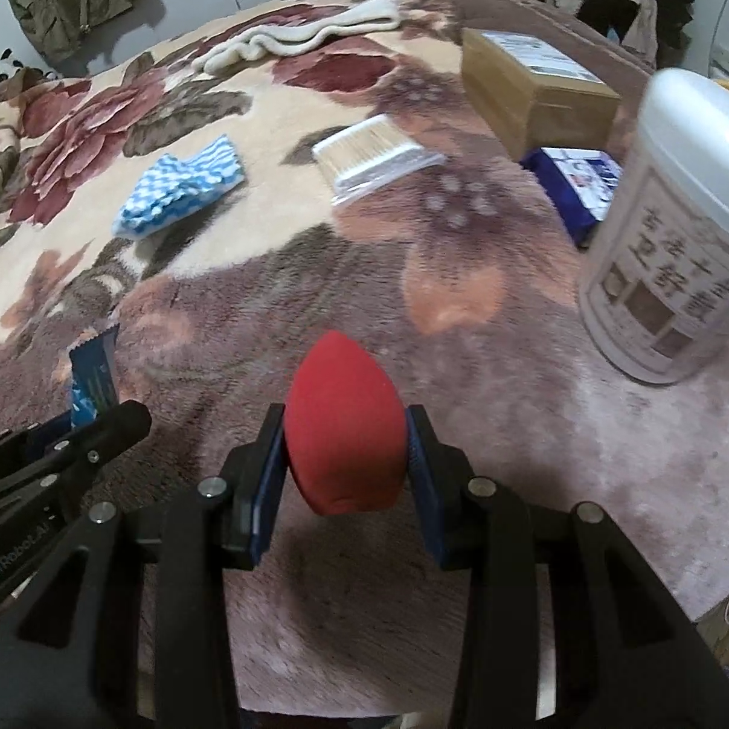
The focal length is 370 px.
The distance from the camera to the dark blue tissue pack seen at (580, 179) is 21 centimetres.
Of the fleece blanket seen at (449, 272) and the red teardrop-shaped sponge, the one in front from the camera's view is the red teardrop-shaped sponge.
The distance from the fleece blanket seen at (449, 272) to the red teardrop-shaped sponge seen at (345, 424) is 14 centimetres.
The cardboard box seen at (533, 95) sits 20 centimetres from the camera.
